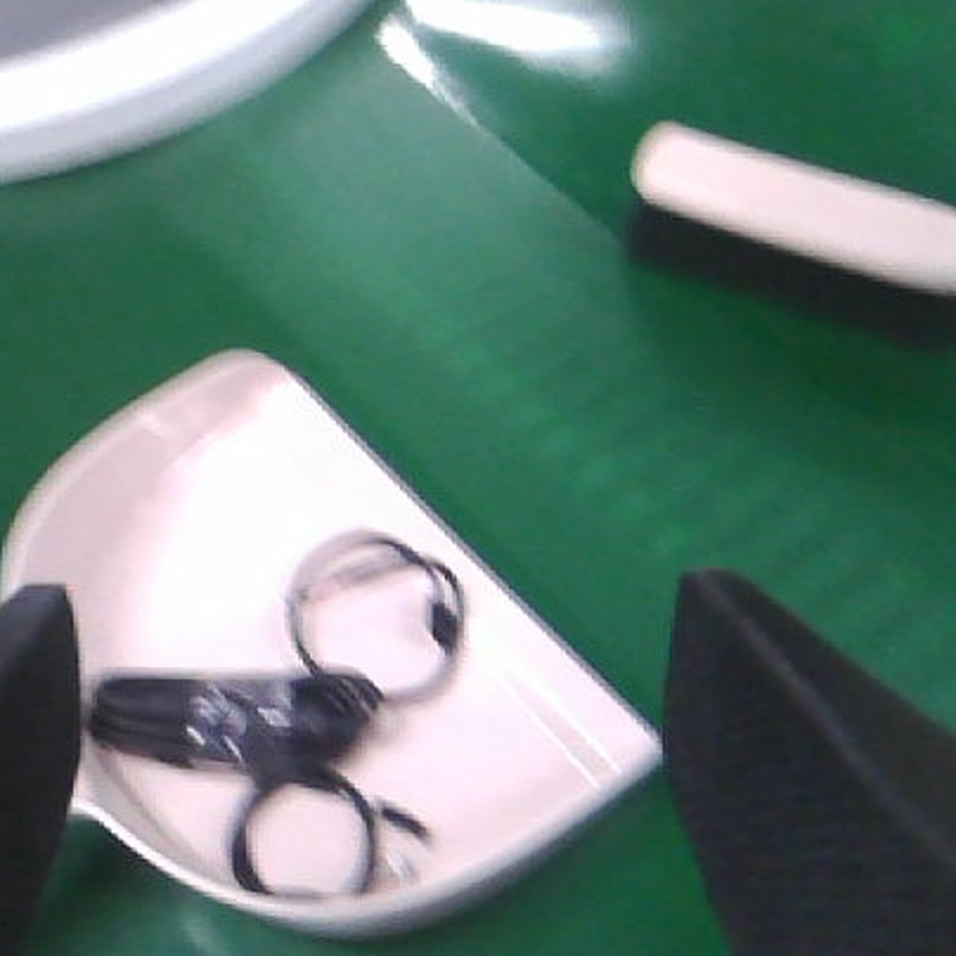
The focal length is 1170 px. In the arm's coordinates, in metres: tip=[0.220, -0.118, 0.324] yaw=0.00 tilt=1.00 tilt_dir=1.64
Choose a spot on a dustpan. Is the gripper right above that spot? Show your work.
Dustpan: pixel (218, 533)
Going straight down, the gripper lands: below the image
Gap right in the image ≈ -0.091 m
Gap up in the image ≈ 0.173 m
Image right, in the arm's axes = (cos(yaw), sin(yaw)) = (cos(0.00), sin(0.00)) = (1.000, 0.000)
Image up, in the arm's axes = (-sin(yaw), cos(yaw)) = (0.000, 1.000)
Move = gap right × image right + gap up × image up = -0.091 × (1.000, 0.000) + 0.173 × (0.000, 1.000) = (-0.091, 0.173) m
New position = tip + move = (0.220, -0.118) + (-0.091, 0.173) = (0.129, 0.055) m
Distance to move = √((-0.091)² + 0.173²) = 0.195 m
Lined up (within 0.02 m)? 0.195 ≥ 0.02, so no
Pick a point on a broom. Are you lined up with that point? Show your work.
Broom: pixel (879, 237)
Going straight down, the gripper lands: below the image
Gap right in the image ≈ 0.180 m
Gap up in the image ≈ 0.265 m
Image right, in the arm's axes = (cos(yaw), sin(yaw)) = (cos(0.00), sin(0.00)) = (1.000, 0.000)
Image up, in the arm's axes = (-sin(yaw), cos(yaw)) = (0.000, 1.000)
Move = gap right × image right + gap up × image up = 0.180 × (1.000, 0.000) + 0.265 × (0.000, 1.000) = (0.180, 0.265) m
New position = tip + move = (0.220, -0.118) + (0.180, 0.265) = (0.400, 0.147) m
Distance to move = √(0.180² + 0.265²) = 0.320 m
Lined up (within 0.02 m)? 0.320 ≥ 0.02, so no
